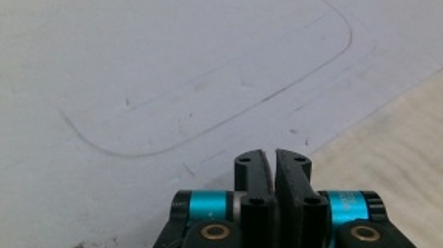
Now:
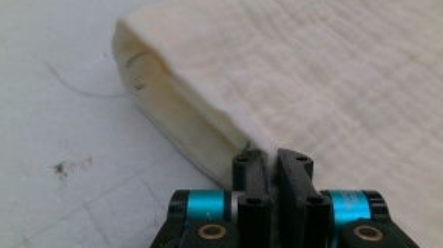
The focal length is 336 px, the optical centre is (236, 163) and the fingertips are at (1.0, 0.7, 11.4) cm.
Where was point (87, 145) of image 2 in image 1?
[111, 219]
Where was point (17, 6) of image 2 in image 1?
[27, 39]
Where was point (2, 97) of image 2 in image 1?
[10, 155]
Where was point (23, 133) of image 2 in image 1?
[36, 202]
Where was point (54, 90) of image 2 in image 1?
[71, 146]
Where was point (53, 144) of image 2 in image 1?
[71, 217]
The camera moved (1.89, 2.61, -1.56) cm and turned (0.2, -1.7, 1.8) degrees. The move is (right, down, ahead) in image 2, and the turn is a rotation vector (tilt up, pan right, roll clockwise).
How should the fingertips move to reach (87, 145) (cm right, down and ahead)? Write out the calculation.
In image 1: (111, 219)
Lens distortion: small
Corrected for the turn = (111, 219) rotated by (-0.2, 1.7, -1.8) degrees = (124, 223)
Shift in y = 223 - 145 = 78 px
Pixels from centre = 223 - 163 = 60 px
Depth = (focal length × move down - pixels from centre × move ahead) / shift = (336 × 2.61 - 60 × (-1.56)) / 78 = (876.96 - (-93.6)) / 78 = 970.56 / 78 = 12.4 cm
Right of the camera = (x - centre x) × depth / focal length = (87 - 236) × 12.4 / 336 = -5.5 cm
Down from the camera = (y - centre y) × depth / focal length = (145 - 163) × 12.4 / 336 = -0.7 cm
Offset = (right, down, depth) - fingertips = (-5.5, -0.7, 12.4) - (1.0, 0.7, 11.4) = (-6.5, -1.4, 1.0) cm
Would the fingertips close on that exact spot? no
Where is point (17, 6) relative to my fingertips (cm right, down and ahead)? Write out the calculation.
In image 1: (27, 39)
Lens distortion: small
Corrected for the turn = (27, 39) rotated by (-0.2, 1.7, -1.8) degrees = (37, 49)
Shift in y = 49 - 6 = 43 px
Pixels from centre = 49 - 163 = -114 px
Depth = (focal length × move down - pixels from centre × move ahead) / shift = (336 × 2.61 - (-114) × (-1.56)) / 43 = (876.96 - 177.84) / 43 = 699.12 / 43 = 16.3 cm
Right of the camera = (x - centre x) × depth / focal length = (17 - 236) × 16.3 / 336 = -10.6 cm
Down from the camera = (y - centre y) × depth / focal length = (6 - 163) × 16.3 / 336 = -7.6 cm
Offset = (right, down, depth) - fingertips = (-10.6, -7.6, 16.3) - (1.0, 0.7, 11.4) = (-11.6, -8.3, 4.9) cm
Would the fingertips close on that exact spot? no
